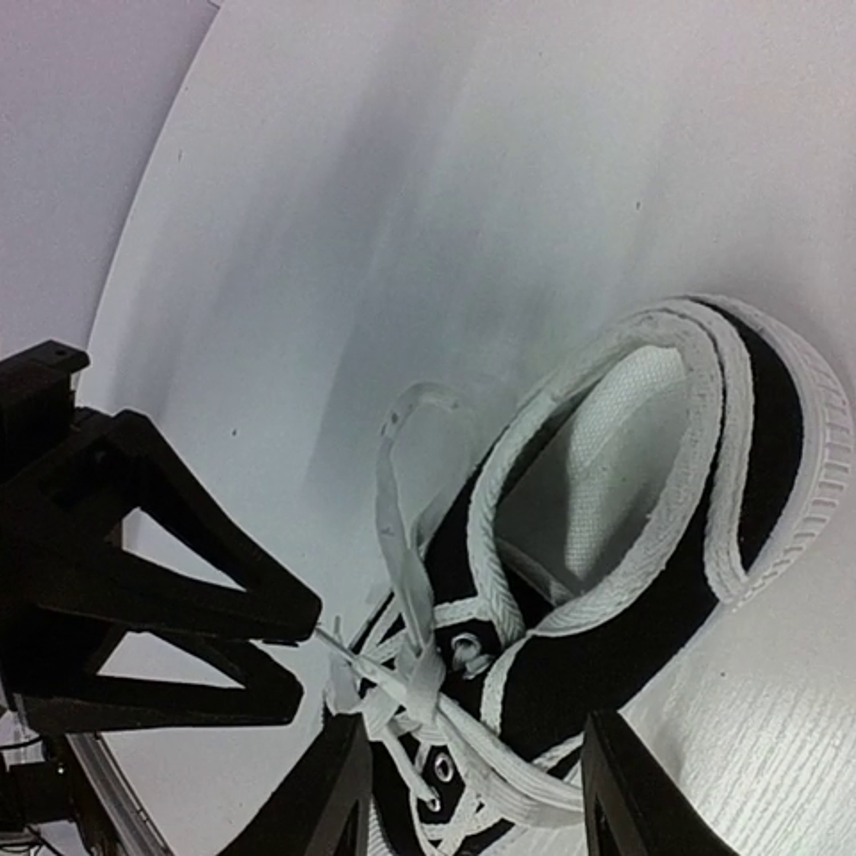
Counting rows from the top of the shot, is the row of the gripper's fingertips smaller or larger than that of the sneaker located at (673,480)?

larger

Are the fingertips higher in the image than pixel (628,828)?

yes

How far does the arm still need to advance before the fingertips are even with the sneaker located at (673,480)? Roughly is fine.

about 3 centimetres

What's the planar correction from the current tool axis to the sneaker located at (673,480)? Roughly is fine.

right: 3 centimetres, up: 3 centimetres

